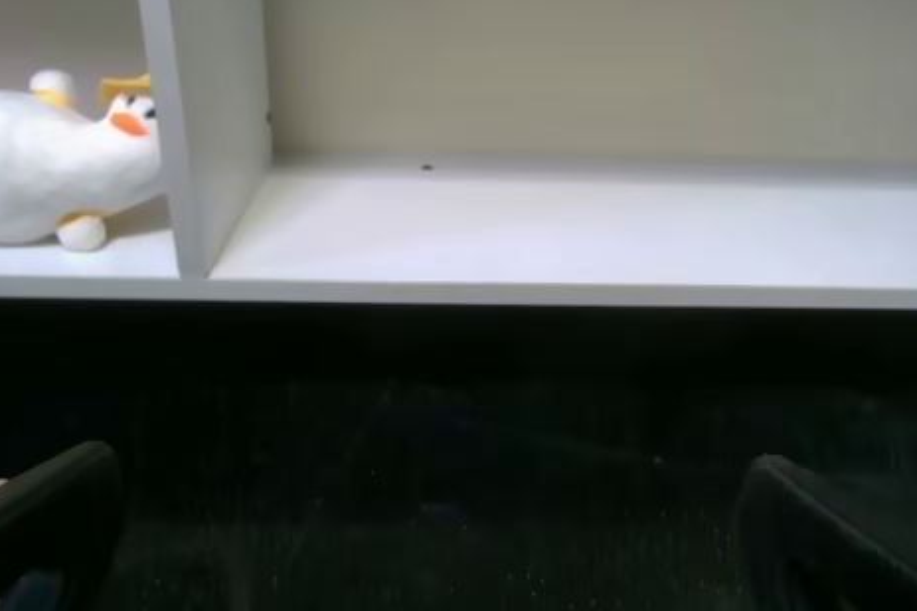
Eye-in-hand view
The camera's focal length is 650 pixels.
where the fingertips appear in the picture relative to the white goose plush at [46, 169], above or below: Below.
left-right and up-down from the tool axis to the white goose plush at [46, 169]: 19.7 cm to the left and 3.8 cm down.
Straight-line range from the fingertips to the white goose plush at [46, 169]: 30.4 cm.
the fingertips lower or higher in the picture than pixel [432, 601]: Higher.
